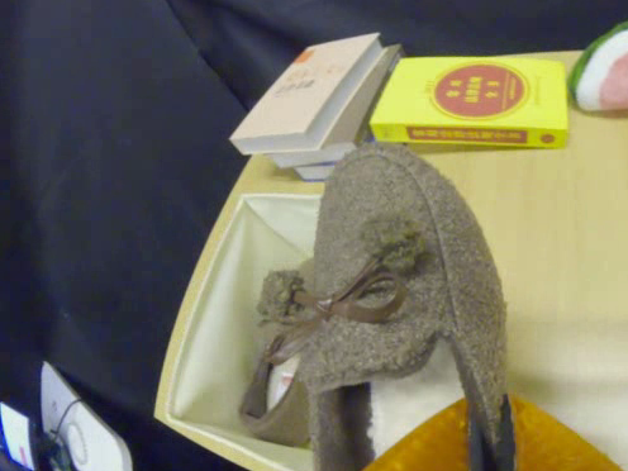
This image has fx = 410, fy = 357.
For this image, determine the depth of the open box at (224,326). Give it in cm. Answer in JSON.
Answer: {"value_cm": 41.3}
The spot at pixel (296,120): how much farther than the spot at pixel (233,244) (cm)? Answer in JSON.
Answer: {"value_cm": 13.8}
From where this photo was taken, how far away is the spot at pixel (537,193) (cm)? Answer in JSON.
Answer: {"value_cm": 41.7}
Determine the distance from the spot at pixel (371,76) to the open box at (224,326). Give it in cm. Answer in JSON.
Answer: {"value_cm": 48.1}
